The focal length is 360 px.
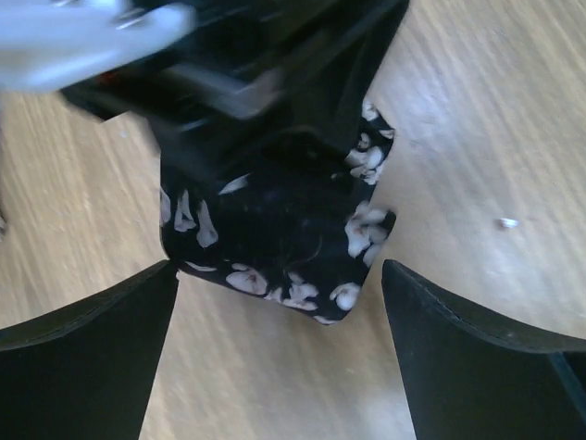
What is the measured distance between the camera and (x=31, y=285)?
237 mm

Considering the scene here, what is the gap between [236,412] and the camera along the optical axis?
202 mm

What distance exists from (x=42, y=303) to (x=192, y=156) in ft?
0.728

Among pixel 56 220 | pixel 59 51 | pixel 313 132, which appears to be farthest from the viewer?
pixel 56 220

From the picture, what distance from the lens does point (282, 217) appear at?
0.125 meters

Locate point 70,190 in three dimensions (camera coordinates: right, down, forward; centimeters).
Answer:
(-14.4, -1.9, 23.4)

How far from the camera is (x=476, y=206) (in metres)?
0.182

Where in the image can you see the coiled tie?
(274, 229)

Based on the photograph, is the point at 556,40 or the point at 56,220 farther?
the point at 56,220

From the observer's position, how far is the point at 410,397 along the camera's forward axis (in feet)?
0.383

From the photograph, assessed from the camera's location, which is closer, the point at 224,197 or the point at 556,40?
the point at 224,197

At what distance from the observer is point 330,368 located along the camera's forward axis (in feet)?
0.632

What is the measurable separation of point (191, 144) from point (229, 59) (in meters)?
0.019

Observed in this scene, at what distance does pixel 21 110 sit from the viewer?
247 mm

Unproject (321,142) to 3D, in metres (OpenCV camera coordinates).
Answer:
(0.010, -0.028, 0.131)

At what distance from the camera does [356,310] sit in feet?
0.628

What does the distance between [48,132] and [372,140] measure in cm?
21.2
